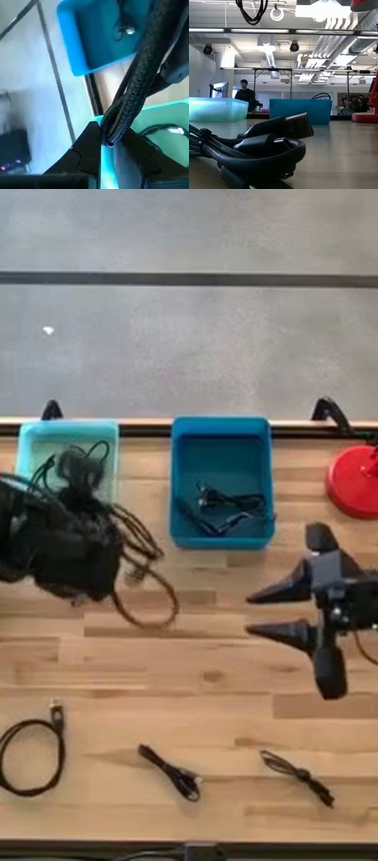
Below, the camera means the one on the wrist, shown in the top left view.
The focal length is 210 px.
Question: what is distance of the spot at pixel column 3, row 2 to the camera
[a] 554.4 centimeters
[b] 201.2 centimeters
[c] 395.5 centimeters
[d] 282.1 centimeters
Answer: d

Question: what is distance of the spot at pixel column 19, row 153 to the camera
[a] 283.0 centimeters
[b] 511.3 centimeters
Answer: a

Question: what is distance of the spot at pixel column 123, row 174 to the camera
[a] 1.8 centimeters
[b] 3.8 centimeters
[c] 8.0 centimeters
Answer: c

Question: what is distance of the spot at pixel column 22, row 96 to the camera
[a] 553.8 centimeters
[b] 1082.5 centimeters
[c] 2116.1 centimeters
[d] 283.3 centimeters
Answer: d

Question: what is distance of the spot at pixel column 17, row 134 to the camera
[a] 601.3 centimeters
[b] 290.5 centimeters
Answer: b

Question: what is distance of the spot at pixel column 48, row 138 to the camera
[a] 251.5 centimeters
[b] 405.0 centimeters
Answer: a

